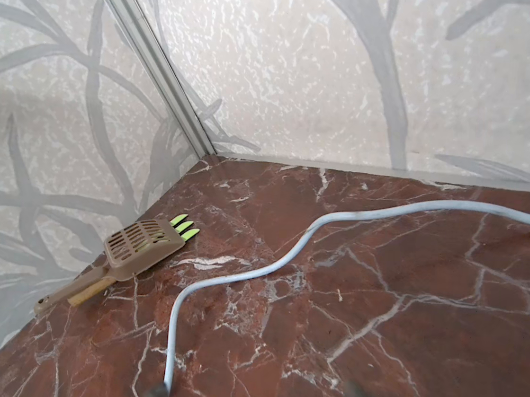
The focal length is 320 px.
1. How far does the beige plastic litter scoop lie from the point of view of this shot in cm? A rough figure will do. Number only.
42
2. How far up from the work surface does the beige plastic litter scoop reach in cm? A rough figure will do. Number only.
4
